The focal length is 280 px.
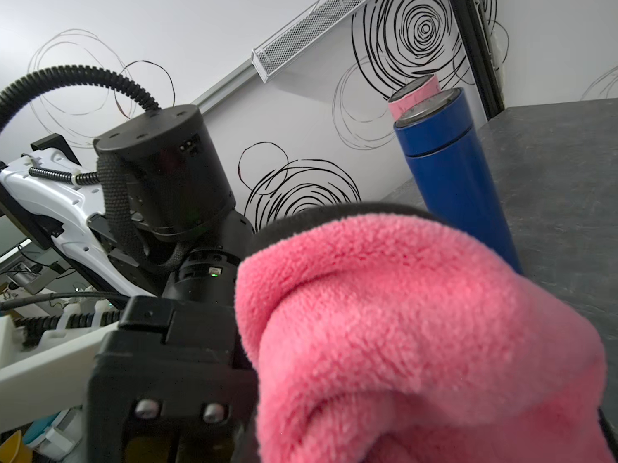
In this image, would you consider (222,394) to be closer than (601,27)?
Yes

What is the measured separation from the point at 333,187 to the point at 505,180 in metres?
0.357

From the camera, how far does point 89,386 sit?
0.272 ft

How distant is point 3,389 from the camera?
4.05 inches

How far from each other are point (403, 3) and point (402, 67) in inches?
4.75

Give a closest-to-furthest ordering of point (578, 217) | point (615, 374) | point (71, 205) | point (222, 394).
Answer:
point (222, 394), point (615, 374), point (71, 205), point (578, 217)

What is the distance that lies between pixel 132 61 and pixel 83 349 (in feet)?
2.043

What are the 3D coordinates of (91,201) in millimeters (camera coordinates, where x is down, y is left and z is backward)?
(-29, 225, -274)

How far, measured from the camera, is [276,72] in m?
0.532

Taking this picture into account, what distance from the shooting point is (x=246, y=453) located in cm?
6.1

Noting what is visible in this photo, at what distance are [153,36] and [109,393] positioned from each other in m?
0.663

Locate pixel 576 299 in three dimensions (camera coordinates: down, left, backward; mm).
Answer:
(63, -263, -285)

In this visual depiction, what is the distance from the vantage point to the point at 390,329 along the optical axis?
0.056m

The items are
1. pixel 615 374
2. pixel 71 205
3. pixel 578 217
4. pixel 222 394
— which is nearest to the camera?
pixel 222 394

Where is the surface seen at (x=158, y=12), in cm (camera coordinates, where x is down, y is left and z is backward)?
(-40.4, 29.8, -52.9)

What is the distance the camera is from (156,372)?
0.090 metres

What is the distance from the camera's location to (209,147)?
0.553ft

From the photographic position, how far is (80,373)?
0.373 ft

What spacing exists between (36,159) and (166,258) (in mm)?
246

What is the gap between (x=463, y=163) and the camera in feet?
0.836

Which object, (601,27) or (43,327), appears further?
(601,27)

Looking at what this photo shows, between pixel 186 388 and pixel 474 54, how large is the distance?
85.7 centimetres

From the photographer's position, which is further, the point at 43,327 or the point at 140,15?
the point at 140,15
